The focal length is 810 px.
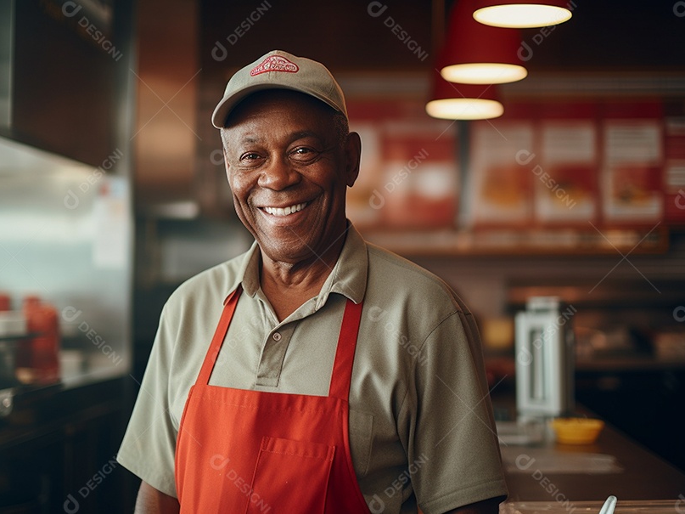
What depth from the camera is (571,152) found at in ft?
17.5

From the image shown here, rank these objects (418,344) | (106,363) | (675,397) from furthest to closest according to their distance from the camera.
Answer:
(675,397) → (106,363) → (418,344)

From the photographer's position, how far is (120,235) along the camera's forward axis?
154 inches

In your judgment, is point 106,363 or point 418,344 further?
point 106,363

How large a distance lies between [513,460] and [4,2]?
218cm

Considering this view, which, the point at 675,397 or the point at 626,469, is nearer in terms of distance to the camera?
the point at 626,469

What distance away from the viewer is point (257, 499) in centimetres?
148

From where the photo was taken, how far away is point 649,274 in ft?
17.4

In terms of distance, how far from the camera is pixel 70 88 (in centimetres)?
323

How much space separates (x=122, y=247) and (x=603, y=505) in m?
2.78

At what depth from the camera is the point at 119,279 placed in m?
3.91

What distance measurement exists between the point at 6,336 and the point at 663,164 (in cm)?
422

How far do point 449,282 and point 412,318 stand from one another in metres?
3.82

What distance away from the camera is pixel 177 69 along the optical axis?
4.13m

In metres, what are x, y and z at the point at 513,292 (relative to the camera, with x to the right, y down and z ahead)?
(1.09, 0.23, 5.24)

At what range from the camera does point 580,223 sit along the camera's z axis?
5273 millimetres

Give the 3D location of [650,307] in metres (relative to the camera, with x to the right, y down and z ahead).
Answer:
(1.95, 0.32, 5.21)

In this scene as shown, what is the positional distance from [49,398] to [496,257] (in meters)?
3.22

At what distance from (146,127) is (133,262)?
0.67m

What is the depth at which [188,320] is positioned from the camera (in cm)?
169

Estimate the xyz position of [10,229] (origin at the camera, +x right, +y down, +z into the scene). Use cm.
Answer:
(-159, -13, 384)

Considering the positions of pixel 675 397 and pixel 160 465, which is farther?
pixel 675 397

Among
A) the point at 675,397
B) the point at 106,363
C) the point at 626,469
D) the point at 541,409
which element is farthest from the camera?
the point at 675,397
